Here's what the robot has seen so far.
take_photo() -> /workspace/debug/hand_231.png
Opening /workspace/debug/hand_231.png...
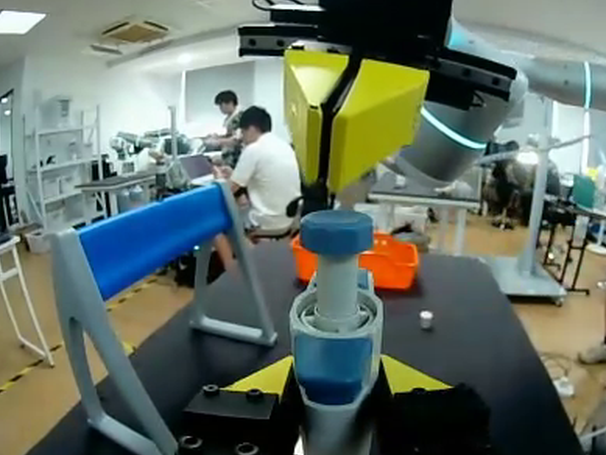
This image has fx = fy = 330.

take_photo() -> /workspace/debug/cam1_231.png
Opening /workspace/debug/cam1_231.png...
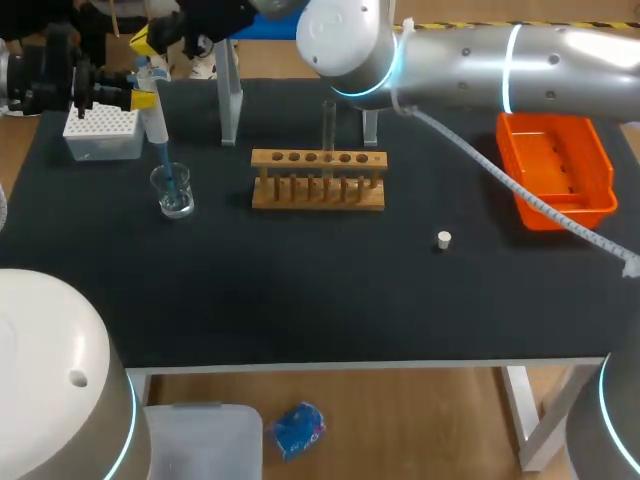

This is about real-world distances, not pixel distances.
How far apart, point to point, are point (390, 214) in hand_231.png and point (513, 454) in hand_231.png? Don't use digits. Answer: One hundred eighty centimetres
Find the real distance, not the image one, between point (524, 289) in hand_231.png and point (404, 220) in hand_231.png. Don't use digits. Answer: One hundred fifty-seven centimetres
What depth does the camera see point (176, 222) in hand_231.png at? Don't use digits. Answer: Thirty-eight centimetres
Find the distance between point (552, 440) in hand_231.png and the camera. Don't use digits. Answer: Twenty-seven centimetres
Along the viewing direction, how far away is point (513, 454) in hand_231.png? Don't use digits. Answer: Twenty-seven centimetres
